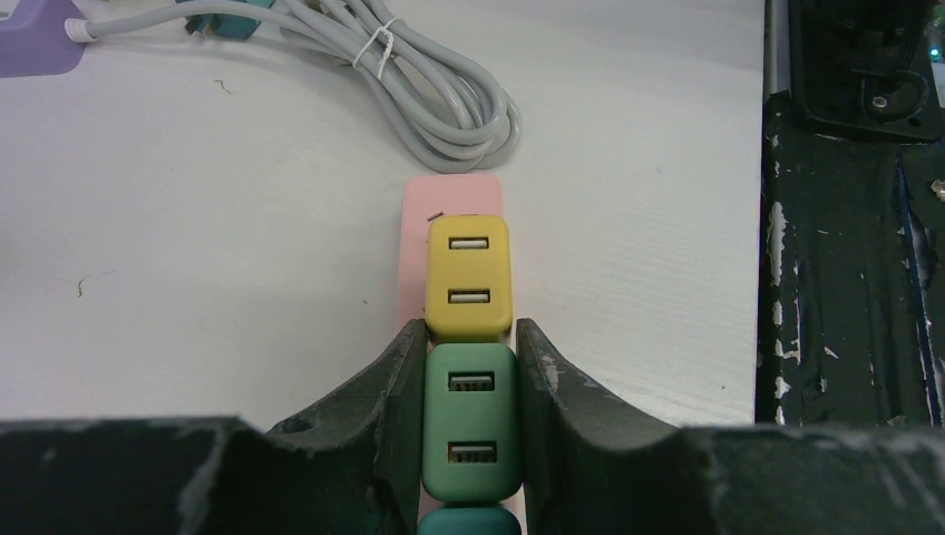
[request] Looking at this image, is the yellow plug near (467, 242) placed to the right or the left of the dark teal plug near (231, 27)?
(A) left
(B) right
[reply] B
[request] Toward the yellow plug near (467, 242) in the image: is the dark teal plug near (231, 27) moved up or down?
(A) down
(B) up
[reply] A
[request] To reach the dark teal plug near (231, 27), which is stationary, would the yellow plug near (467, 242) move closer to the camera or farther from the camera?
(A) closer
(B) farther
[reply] B
